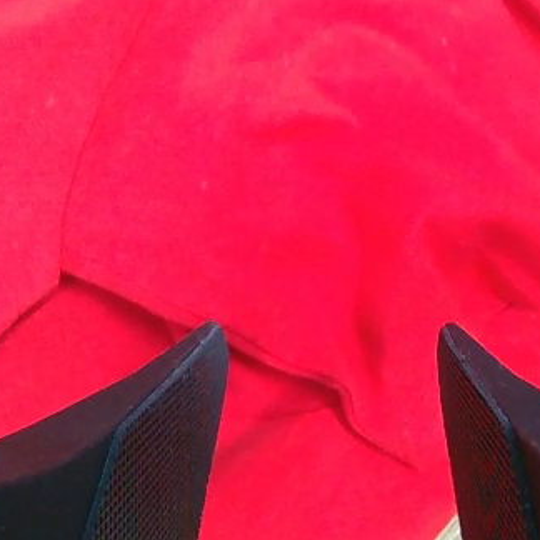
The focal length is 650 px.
Query: If I push the red cloth @ (149, 90) from its left side, will it move away from the centre or toward the centre of the photo?
Result: toward the centre
Query: Moving the red cloth @ (149, 90) away from the photo's centre by pulling: which side is the puller on, left or right?
Result: left
